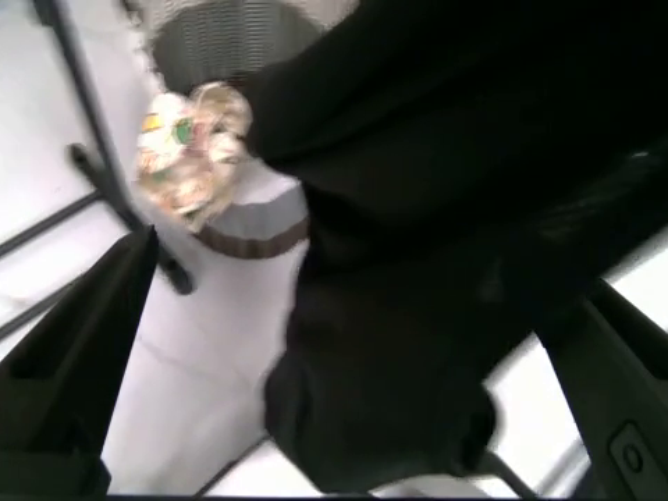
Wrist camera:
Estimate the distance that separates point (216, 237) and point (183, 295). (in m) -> Around 0.131 m.
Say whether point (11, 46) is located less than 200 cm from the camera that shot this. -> yep
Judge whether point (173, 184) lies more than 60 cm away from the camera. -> nope
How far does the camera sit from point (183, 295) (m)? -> About 0.822 m from the camera.
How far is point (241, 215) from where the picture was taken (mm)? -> 653 mm from the camera.
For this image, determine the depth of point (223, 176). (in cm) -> I'd say 43.9 cm.
